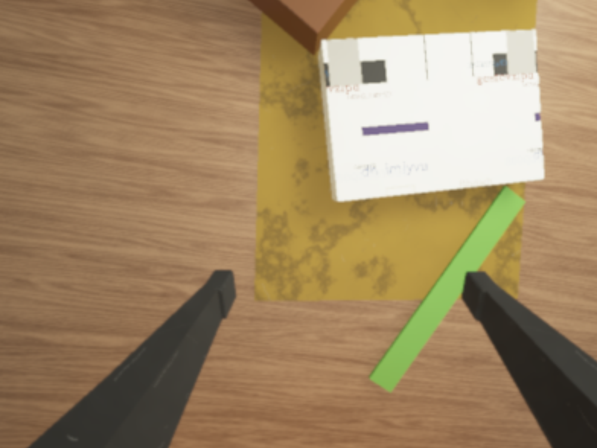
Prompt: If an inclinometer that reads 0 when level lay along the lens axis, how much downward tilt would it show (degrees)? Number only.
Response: 83

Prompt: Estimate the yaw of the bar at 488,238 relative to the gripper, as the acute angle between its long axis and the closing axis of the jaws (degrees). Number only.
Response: 54

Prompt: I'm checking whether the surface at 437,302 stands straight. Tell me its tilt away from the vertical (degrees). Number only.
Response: 90

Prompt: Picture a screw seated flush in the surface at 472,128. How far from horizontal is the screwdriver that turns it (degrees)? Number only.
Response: 90

